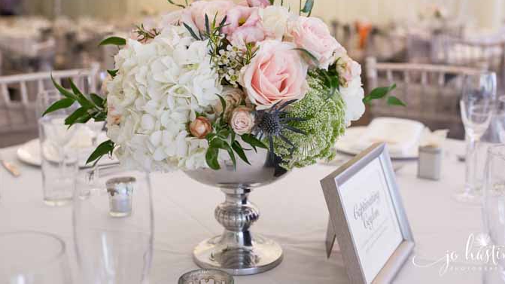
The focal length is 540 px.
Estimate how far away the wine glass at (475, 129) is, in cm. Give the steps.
Opposite edges: (478, 72), (476, 198)
Physical span: about 30.6 cm
Span in pixels = sqrt((478 - 476)^2 + (198 - 72)^2) = 126 px
Depth = focal length * physical span / span in pixels = 540 * 30.6 / 126 = 131.1 cm
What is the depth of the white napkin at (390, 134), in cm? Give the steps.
Opposite edges: (361, 137), (421, 137)
Physical span: about 17.9 cm
Span in pixels = 421 - 361 = 60 px
Depth = focal length * physical span / span in pixels = 540 * 17.9 / 60 = 161.1 cm
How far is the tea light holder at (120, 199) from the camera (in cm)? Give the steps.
Opposite edges: (120, 176), (120, 217)
Physical span: about 4.7 cm
Span in pixels = 217 - 176 = 41 px
Depth = focal length * physical span / span in pixels = 540 * 4.7 / 41 = 61.9 cm
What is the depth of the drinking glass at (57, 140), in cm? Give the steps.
Opposite edges: (56, 90), (56, 205)
Physical span: about 26.9 cm
Span in pixels = 205 - 90 = 115 px
Depth = focal length * physical span / span in pixels = 540 * 26.9 / 115 = 126.3 cm
